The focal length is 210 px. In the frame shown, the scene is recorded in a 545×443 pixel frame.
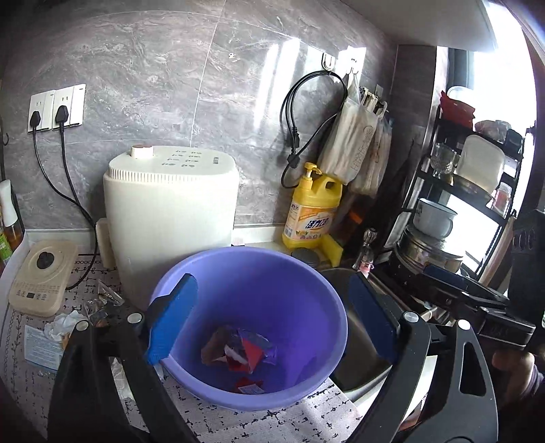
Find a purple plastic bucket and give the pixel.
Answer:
(293, 273)

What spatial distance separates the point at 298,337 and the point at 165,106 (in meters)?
0.471

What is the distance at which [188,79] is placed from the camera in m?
0.334

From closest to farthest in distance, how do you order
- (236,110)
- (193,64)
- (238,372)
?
(238,372) → (193,64) → (236,110)

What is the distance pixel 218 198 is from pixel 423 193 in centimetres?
66.7

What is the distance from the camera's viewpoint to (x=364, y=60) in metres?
0.457

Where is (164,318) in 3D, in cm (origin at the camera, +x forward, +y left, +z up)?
(7.8, 4.9, -4.5)

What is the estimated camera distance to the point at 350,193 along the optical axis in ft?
2.065

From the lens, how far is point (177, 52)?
29.0 cm

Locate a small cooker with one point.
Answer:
[41, 276]

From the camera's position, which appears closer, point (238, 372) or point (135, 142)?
point (238, 372)

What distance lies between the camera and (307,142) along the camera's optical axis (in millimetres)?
519

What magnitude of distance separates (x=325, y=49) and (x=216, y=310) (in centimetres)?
63.3

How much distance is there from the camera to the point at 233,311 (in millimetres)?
291

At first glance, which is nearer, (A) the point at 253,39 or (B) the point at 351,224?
(A) the point at 253,39

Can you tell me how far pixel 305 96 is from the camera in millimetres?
455

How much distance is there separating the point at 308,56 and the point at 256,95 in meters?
0.179

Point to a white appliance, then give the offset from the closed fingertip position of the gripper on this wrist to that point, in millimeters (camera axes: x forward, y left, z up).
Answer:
(170, 211), offset (94, 118, 43)

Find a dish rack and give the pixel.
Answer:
(460, 211)

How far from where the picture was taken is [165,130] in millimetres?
367

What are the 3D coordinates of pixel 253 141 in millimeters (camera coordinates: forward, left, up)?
(466, 42, 180)
